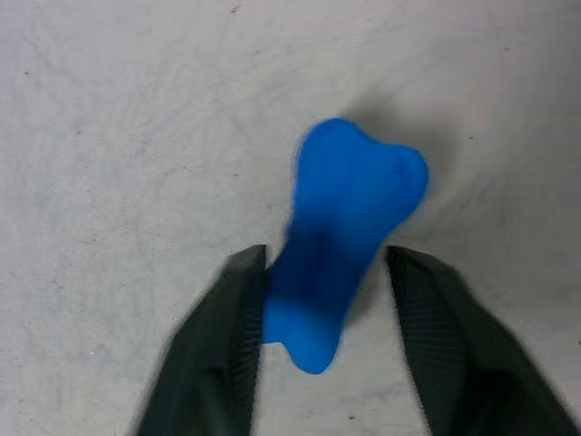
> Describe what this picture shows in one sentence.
A bright blue, bone-shaped object lies on a scuffed, light grey surface between two dark gripper fingers.
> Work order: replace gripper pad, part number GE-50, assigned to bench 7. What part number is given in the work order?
The part number is GE-50.
> Work out how far the spot at (59, 282) is from the point at (340, 231). Answer in inches.
Best guess: 4.5 inches.
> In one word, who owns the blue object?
Unknown
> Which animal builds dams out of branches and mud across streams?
The beaver
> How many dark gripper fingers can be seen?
There are two dark gripper fingers.
> As seen in the photo, which lies farther from the camera: the spot at (187, 247) or the spot at (364, 268)?
Probably the spot at (187, 247).
> Tell me the distance from the camera to the spot at (59, 282). Answer in inches.
The spot at (59, 282) sits about 5.5 inches away.
> From this vantage point, how far off is the point at (340, 231)? Answer in inches.
3.5 inches or so.
